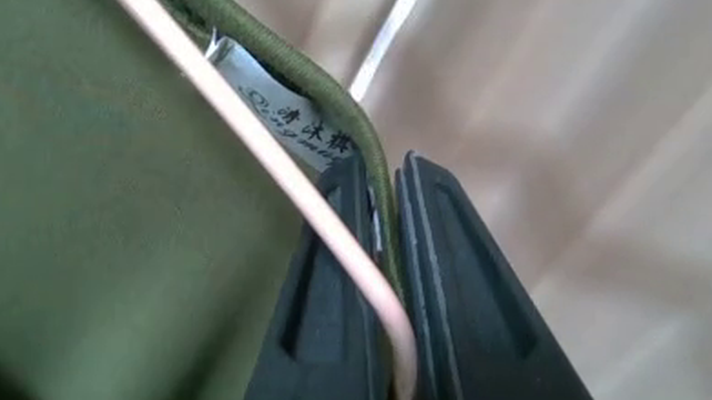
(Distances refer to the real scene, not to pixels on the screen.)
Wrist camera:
The estimated distance from the point at (652, 306) to the point at (368, 28) is 13 inches.
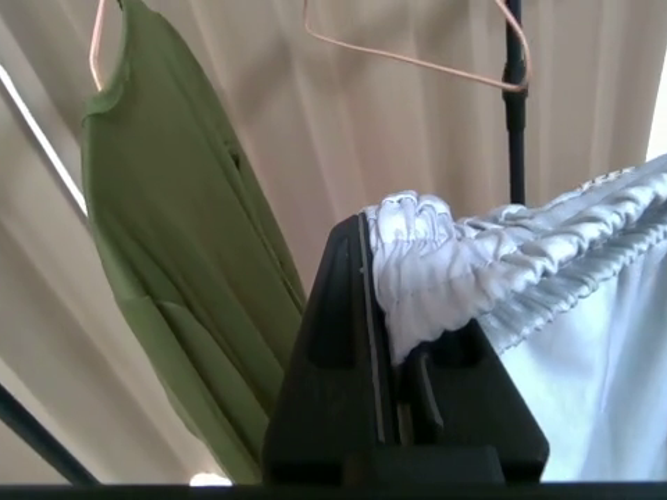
The estimated distance from the point at (93, 349) to the point at (361, 42) is 25 inches.
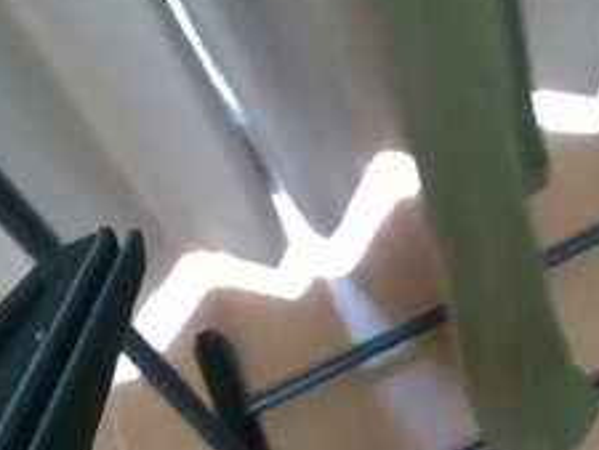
The estimated distance from the point at (171, 430) to the point at (97, 185) is 11 inches.
